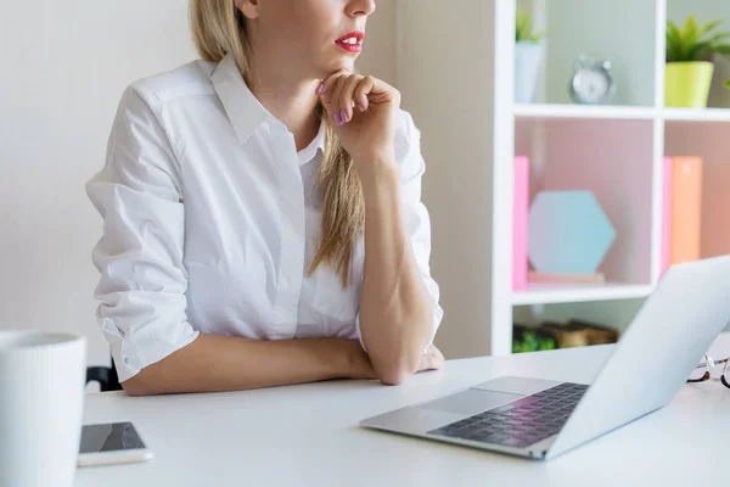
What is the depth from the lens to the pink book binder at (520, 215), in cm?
217.4
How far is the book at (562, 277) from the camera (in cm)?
237.9
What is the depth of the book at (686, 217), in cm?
243.8
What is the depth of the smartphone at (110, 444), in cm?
77.6
